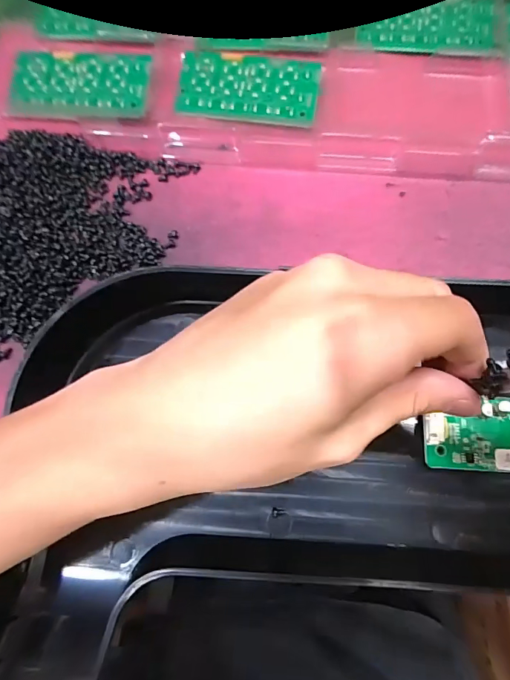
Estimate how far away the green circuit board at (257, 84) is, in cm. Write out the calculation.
Edges: (178, 80), (319, 95)
Real span ≈ 9.4 cm
Apparent span = √((319 − 178)² + (95 − 80)²) = 142 px
Focal length ≈ 420 px
Depth = focal length × real span ÷ apparent span = 420 × 9.4 ÷ 142 = 27.8 cm
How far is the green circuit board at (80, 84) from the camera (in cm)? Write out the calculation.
Edges: (10, 83), (148, 87)
Real span ≈ 9.2 cm
Apparent span = √((148 − 10)² + (87 − 83)²) = 138 px
Depth = focal length × real span ÷ apparent span = 420 × 9.2 ÷ 138 = 28.0 cm
